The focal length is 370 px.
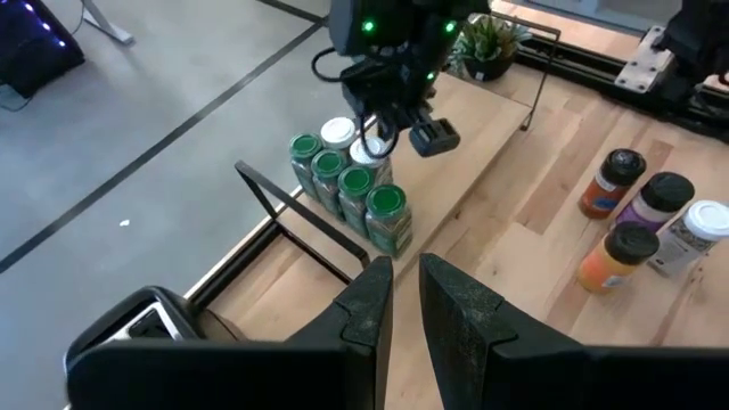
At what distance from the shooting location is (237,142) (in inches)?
70.85

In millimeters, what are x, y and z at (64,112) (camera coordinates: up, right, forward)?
(556, -1756, 2114)

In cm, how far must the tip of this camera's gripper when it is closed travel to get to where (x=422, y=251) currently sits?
41.0

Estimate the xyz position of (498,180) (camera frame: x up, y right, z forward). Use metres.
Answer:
(0.044, 0.208, 0.583)

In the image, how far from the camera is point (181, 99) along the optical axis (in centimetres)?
203.7

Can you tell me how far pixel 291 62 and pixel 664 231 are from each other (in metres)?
2.02

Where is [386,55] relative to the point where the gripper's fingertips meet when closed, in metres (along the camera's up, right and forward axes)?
(0.172, 0.010, 0.257)

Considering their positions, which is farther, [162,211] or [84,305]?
[162,211]

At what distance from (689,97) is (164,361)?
79.5cm

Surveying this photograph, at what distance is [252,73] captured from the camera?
6.835ft

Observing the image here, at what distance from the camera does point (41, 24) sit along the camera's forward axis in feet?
7.04

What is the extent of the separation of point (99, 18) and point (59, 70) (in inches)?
17.85

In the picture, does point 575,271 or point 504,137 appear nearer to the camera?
point 575,271

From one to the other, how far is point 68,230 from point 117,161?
0.40 meters

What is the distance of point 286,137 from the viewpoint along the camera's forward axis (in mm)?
1774

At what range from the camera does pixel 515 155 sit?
1.987 ft

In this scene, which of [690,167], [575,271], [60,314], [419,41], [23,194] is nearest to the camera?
[419,41]

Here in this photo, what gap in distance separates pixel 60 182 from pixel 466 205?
2092 millimetres

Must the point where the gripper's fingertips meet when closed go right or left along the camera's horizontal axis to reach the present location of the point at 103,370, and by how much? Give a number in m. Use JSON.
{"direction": "left", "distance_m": 0.035}

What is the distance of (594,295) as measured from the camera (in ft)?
1.55

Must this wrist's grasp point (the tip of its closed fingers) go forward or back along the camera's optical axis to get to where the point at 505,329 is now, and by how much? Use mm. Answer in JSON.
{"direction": "back", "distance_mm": 47}

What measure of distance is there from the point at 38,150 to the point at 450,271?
2.61 meters

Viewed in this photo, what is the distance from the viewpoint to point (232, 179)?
1677 millimetres

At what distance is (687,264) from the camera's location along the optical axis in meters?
0.44

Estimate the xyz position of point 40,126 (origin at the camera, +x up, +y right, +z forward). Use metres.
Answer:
(0.459, -1.850, 2.065)

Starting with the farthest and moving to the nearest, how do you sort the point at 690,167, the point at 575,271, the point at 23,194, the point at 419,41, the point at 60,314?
the point at 23,194 > the point at 60,314 > the point at 690,167 > the point at 575,271 > the point at 419,41

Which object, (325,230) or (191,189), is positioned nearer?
(325,230)
